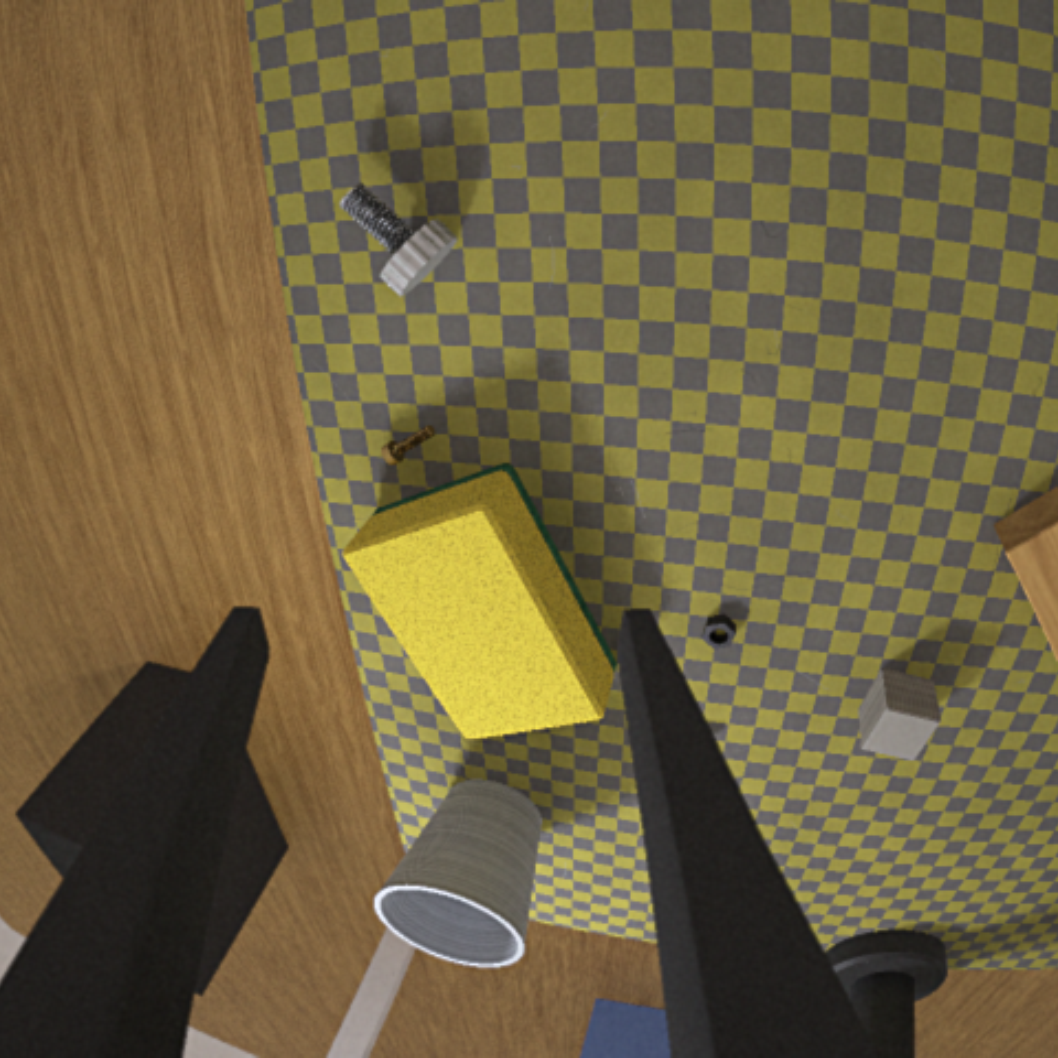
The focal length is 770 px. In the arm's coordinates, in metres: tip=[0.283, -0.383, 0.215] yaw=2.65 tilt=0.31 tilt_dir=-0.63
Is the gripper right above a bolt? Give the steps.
Bolt: at (400, 239)
Going straight down, the gripper lands at: (580, 379)
Error right in the picture ≈ -0.062 m
Error up in the picture ≈ 0.052 m
Picture right, in the arm's axes = (cos(yaw), sin(yaw)) = (cos(2.65), sin(2.65)) = (-0.882, 0.472)
Picture up, in the arm's axes = (-sin(yaw), cos(yaw)) = (-0.472, -0.882)
Move = error right × picture right + error up × picture up = -0.062 × (-0.882, 0.472) + 0.052 × (-0.472, -0.882) = (0.030, -0.075) m
Target = tip + move = (0.283, -0.383) + (0.030, -0.075) = (0.313, -0.458) m
Length of the move = √(0.030² + (-0.075)²) = 0.081 m
Lined up (within 0.02 m)? 0.081 ≥ 0.02, so no
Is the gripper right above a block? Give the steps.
Block: at (1056, 574)
Going straight down, the gripper lands at: (580, 379)
Error right in the picture ≈ 0.193 m
Error up in the picture ≈ -0.034 m
Picture right, in the arm's axes = (cos(yaw), sin(yaw)) = (cos(2.65), sin(2.65)) = (-0.882, 0.472)
Picture up, in the arm's axes = (-sin(yaw), cos(yaw)) = (-0.472, -0.882)
Move = error right × picture right + error up × picture up = 0.193 × (-0.882, 0.472) + (-0.034) × (-0.472, -0.882) = (-0.154, 0.121) m
Target = tip + move = (0.283, -0.383) + (-0.154, 0.121) = (0.129, -0.262) m
Length of the move = √((-0.154)² + 0.121²) = 0.196 m
Lined up (within 0.02 m)? 0.196 ≥ 0.02, so no
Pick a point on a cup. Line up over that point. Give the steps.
Cup: at (474, 869)
Going straight down, the gripper lands at: (580, 379)
Error right in the picture ≈ -0.021 m
Error up in the picture ≈ -0.232 m
Picture right, in the arm's axes = (cos(yaw), sin(yaw)) = (cos(2.65), sin(2.65)) = (-0.882, 0.472)
Picture up, in the arm's axes = (-sin(yaw), cos(yaw)) = (-0.472, -0.882)
Move = error right × picture right + error up × picture up = -0.021 × (-0.882, 0.472) + (-0.232) × (-0.472, -0.882) = (0.128, 0.195) m
Target = tip + move = (0.283, -0.383) + (0.128, 0.195) = (0.411, -0.188) m
Length of the move = √(0.128² + 0.195²) = 0.233 m
Already lined up (within 0.02 m)? 0.233 ≥ 0.02, so no
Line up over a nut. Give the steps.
Nut: at (715, 638)
Going straight down, the gripper lands at: (580, 379)
Error right in the picture ≈ 0.068 m
Error up in the picture ≈ -0.105 m
Picture right, in the arm's axes = (cos(yaw), sin(yaw)) = (cos(2.65), sin(2.65)) = (-0.882, 0.472)
Picture up, in the arm's axes = (-sin(yaw), cos(yaw)) = (-0.472, -0.882)
Move = error right × picture right + error up × picture up = 0.068 × (-0.882, 0.472) + (-0.105) × (-0.472, -0.882) = (-0.010, 0.125) m
Target = tip + move = (0.283, -0.383) + (-0.010, 0.125) = (0.273, -0.258) m
Length of the move = √((-0.010)² + 0.125²) = 0.125 m
Already lined up (within 0.02 m)? 0.125 ≥ 0.02, so no
